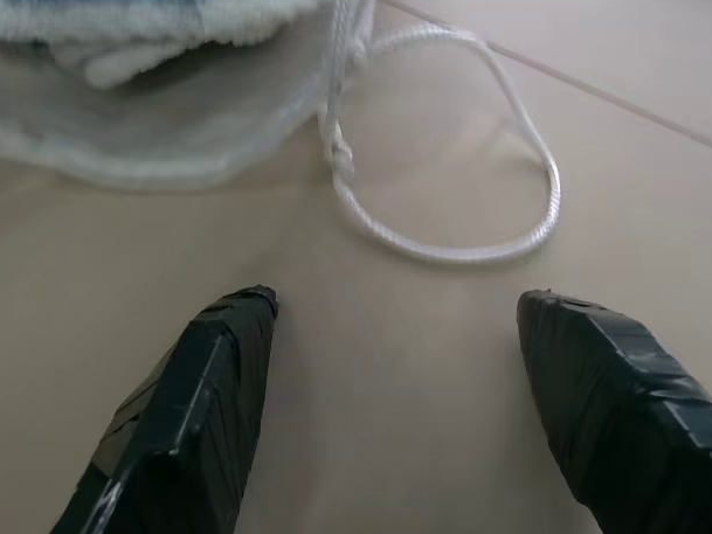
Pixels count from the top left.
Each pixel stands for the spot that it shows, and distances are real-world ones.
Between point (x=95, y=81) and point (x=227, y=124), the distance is 1.5 inches.
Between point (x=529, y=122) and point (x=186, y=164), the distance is 4.3 inches.
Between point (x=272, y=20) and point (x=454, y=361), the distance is 3.8 inches.
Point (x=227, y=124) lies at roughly 5.4 inches from the camera.
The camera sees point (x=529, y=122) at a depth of 5.9 inches.
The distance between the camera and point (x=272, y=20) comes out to 4.6 inches.
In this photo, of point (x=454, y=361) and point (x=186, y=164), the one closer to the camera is point (x=454, y=361).
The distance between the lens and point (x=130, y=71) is 4.8 inches.
